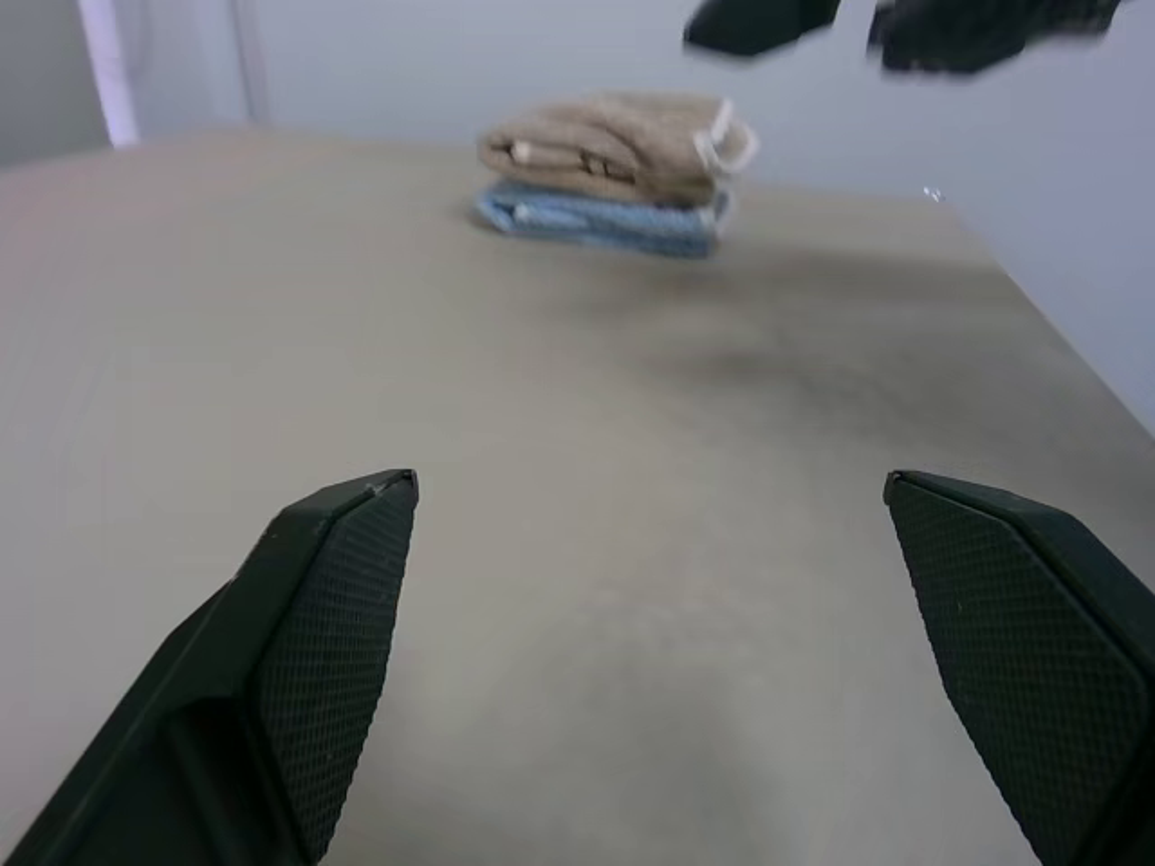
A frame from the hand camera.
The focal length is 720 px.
Question: Tell me the actual length of the beige towel at (659, 148).
Answer: 178 mm

